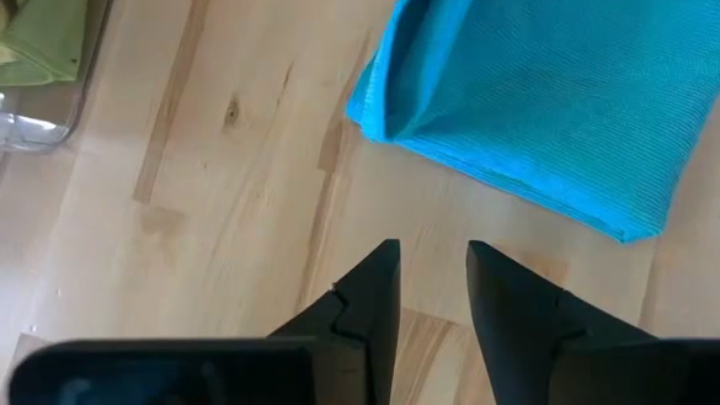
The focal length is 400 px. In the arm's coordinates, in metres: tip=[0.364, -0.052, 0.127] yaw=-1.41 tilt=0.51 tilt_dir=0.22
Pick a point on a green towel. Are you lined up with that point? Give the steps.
Green towel: at (42, 36)
Going straight down, the gripper lands at: (423, 254)
Offset right in the picture ≈ -0.212 m
Offset up in the picture ≈ 0.123 m
Picture right, in the arm's axes = (cos(yaw), sin(yaw)) = (cos(-1.41), sin(-1.41)) = (0.160, -0.987)
Picture up, in the arm's axes = (-sin(yaw), cos(yaw)) = (0.987, 0.160)
Move = offset right * picture right + offset up * picture up = -0.212 * (0.160, -0.987) + 0.123 * (0.987, 0.160) = (0.087, 0.229) m
New position = tip + move = (0.364, -0.052) + (0.087, 0.229) = (0.451, 0.177) m
Distance to move = sqrt(0.087^2 + 0.229^2) = 0.245 m
Lined up (within 0.02 m)? 0.245 >= 0.02, so no
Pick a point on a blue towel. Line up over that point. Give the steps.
Blue towel: at (545, 76)
Going straight down, the gripper lands at: (423, 254)
Offset right in the picture ≈ 0.066 m
Offset up in the picture ≈ 0.094 m
Picture right, in the arm's axes = (cos(yaw), sin(yaw)) = (cos(-1.41), sin(-1.41)) = (0.160, -0.987)
Picture up, in the arm's axes = (-sin(yaw), cos(yaw)) = (0.987, 0.160)
Move = offset right * picture right + offset up * picture up = 0.066 * (0.160, -0.987) + 0.094 * (0.987, 0.160) = (0.103, -0.050) m
New position = tip + move = (0.364, -0.052) + (0.103, -0.050) = (0.467, -0.102) m
Distance to move = sqrt(0.103^2 + (-0.050)^2) = 0.114 m
Lined up before the move (within 0.02 m)? 0.114 >= 0.02, so no
